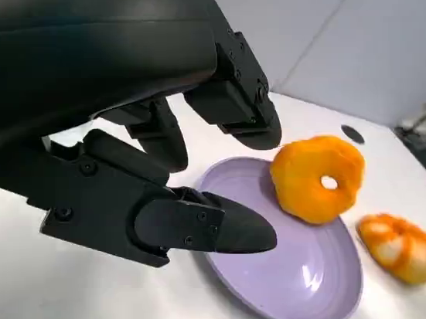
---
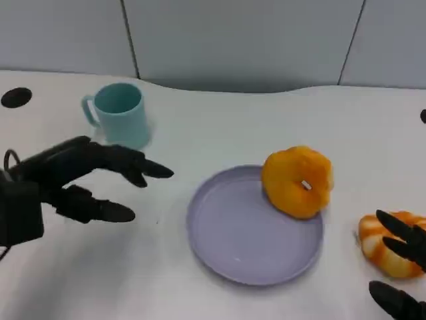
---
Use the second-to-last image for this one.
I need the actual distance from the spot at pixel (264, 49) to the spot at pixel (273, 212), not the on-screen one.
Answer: 0.320 m
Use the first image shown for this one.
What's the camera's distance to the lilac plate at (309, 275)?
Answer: That's 0.322 m.
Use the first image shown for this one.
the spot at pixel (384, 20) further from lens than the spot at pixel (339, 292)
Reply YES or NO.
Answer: YES
